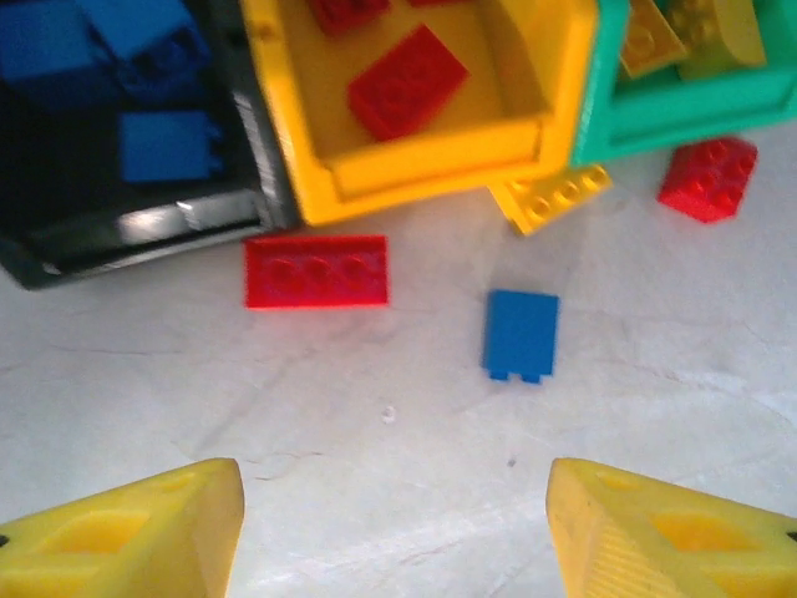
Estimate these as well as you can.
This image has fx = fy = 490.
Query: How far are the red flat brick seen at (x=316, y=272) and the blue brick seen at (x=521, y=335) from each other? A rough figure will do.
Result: The distance is about 10 cm.
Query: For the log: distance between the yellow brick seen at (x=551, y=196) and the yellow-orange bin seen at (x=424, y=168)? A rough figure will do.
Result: Around 7 cm.
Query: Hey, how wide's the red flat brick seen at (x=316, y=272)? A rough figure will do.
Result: Somewhere near 3 cm.
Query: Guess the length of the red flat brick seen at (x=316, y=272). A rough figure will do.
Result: I'd say 6 cm.
